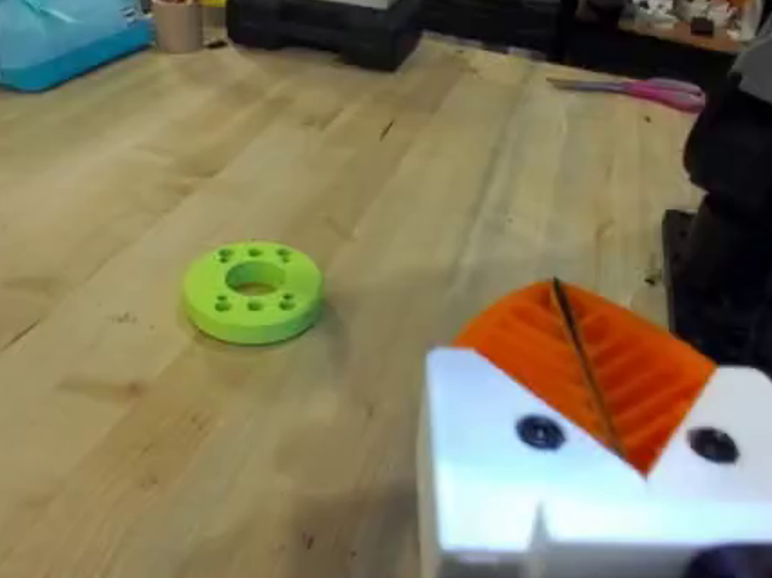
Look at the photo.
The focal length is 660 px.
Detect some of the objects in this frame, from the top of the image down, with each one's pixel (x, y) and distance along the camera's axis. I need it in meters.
1. pink scissors: [677, 94], 0.856 m
2. green ring: [212, 302], 0.404 m

